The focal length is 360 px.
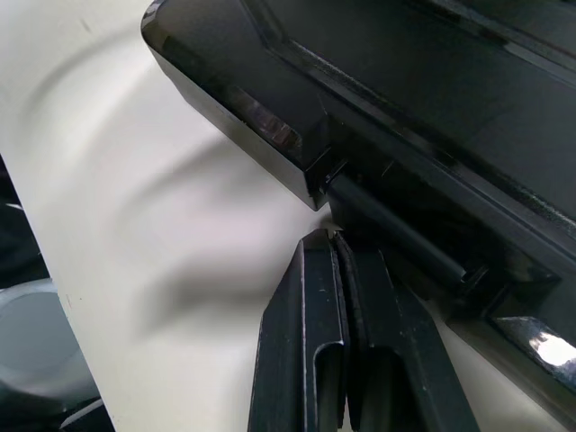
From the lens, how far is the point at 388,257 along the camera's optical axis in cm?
7.8

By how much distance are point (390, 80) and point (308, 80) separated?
0.65 inches

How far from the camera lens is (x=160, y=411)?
0.310 ft

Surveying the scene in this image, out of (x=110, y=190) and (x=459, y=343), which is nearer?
(x=459, y=343)

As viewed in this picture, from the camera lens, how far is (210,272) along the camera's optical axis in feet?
0.349

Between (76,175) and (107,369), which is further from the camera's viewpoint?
(76,175)

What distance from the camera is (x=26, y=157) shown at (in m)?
0.143

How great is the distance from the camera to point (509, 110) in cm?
6.4

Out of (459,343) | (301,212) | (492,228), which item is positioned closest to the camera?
(492,228)

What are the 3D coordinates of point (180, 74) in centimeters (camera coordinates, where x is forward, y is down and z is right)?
(8.7, -3.5, -2.6)

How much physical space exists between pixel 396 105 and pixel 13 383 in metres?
0.298

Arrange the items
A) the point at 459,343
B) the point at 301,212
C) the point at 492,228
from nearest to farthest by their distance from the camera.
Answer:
the point at 492,228
the point at 459,343
the point at 301,212

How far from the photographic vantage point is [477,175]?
0.061 meters

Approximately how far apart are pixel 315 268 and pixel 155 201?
0.072m

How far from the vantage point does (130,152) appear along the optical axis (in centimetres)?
13.2

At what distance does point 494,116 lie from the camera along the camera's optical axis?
6.4cm

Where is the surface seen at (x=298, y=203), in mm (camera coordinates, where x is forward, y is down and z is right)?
(109, -4, 4)

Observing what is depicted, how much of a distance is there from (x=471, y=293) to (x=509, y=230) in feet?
0.043

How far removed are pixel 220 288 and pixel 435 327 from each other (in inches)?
2.41

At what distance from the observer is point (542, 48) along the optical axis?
2.63 inches

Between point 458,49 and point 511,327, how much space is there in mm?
54

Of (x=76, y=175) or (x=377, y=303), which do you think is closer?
(x=377, y=303)

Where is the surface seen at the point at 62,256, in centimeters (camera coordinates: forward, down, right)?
(12.1, 1.4, -7.6)
